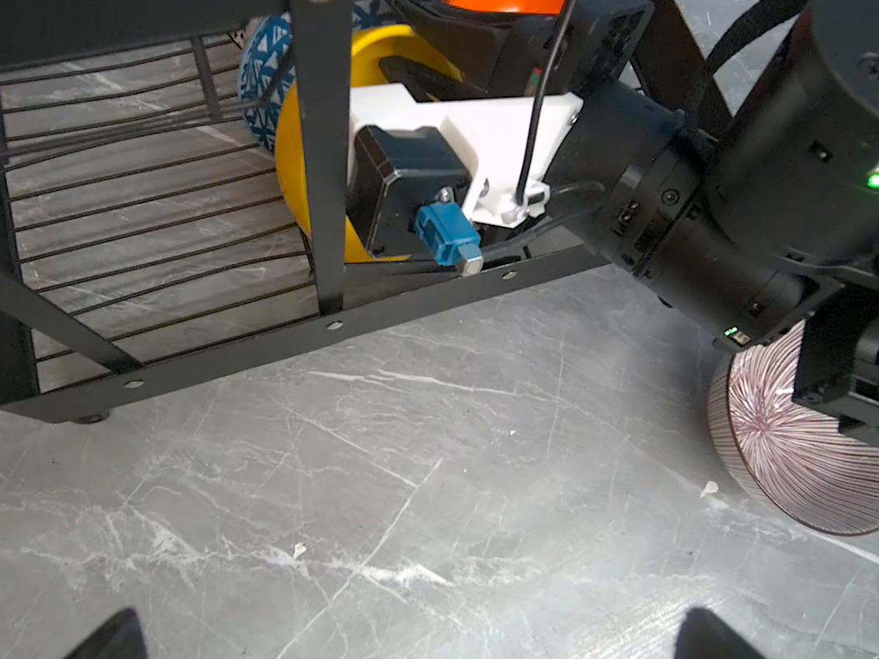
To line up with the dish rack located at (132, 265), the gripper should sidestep left.
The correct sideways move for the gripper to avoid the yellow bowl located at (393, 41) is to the right.
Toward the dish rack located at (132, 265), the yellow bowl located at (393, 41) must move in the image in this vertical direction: down.
